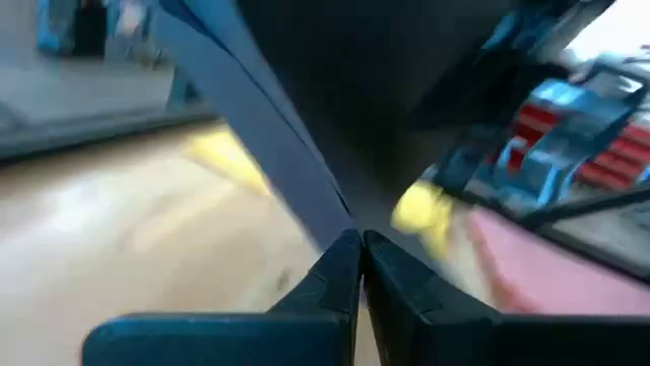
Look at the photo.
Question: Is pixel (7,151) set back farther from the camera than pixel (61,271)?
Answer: yep

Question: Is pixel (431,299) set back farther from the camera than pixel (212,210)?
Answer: nope

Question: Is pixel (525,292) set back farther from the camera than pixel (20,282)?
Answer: yep

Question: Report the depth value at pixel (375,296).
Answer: approx. 8.3 cm

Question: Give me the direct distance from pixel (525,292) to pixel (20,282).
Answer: approx. 43.8 cm

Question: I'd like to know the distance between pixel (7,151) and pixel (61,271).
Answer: approx. 12.6 cm

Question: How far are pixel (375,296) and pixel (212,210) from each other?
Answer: approx. 24.8 cm

